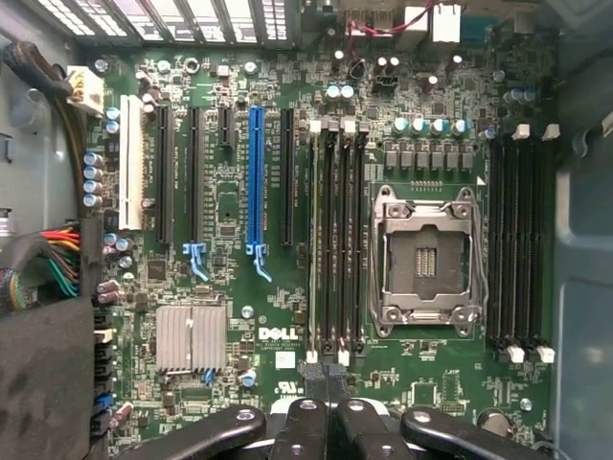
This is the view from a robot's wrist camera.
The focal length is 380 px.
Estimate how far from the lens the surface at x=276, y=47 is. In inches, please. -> Approximately 9.9 in
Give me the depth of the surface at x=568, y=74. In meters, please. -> Approximately 0.247 m
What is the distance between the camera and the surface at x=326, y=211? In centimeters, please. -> Approximately 25.6 cm
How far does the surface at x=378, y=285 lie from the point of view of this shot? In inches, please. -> Approximately 10.1 in
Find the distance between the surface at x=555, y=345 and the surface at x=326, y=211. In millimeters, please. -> Approximately 184 mm
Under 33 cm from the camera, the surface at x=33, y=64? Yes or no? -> Yes
